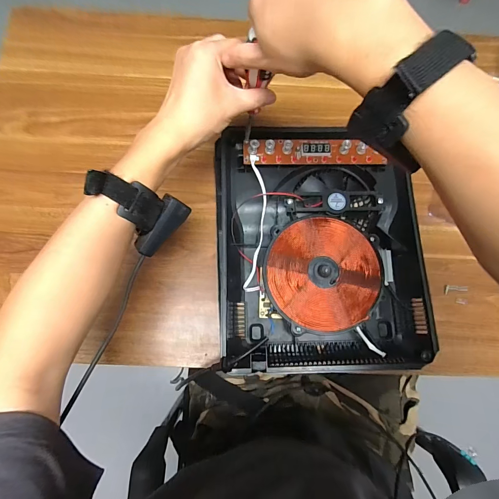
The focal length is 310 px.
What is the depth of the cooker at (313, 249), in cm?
43.8
